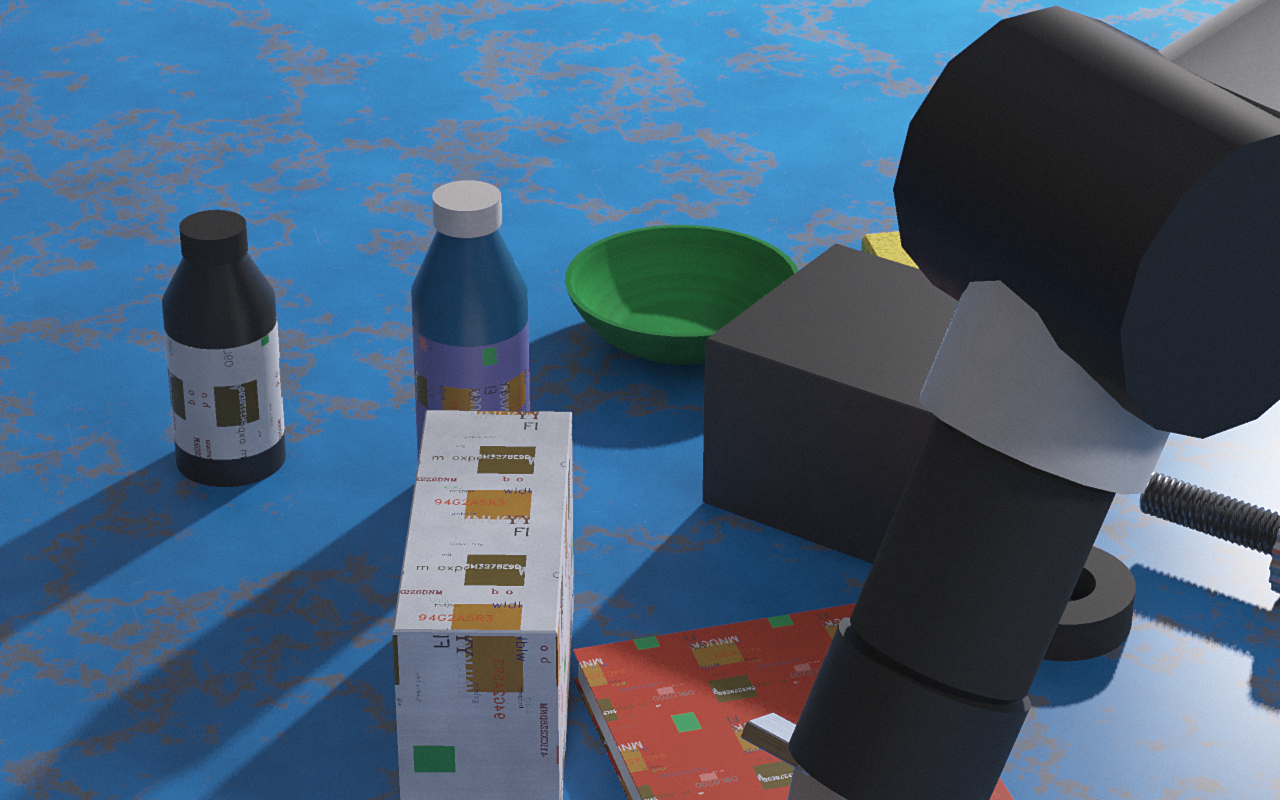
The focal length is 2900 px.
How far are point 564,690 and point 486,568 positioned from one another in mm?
75

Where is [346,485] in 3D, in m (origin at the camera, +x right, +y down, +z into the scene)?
(-0.136, 0.040, 1.346)

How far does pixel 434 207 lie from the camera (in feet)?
4.146

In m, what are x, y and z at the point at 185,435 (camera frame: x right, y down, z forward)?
(-0.209, 0.016, 1.338)

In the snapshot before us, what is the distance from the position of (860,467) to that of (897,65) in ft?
1.784

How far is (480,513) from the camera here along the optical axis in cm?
114.4

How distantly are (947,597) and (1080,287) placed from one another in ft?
0.330

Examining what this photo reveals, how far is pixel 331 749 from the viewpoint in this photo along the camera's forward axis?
1.174 m

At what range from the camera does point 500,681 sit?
1.086 m

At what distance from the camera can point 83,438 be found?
138.1 cm

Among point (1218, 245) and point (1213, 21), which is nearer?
point (1218, 245)

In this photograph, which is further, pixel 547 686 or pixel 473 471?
pixel 473 471

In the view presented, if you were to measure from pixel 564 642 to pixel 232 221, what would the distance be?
281 mm

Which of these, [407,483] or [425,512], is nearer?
[425,512]

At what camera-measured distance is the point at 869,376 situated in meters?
1.262

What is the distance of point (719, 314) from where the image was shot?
148.1cm

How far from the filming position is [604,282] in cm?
148.1
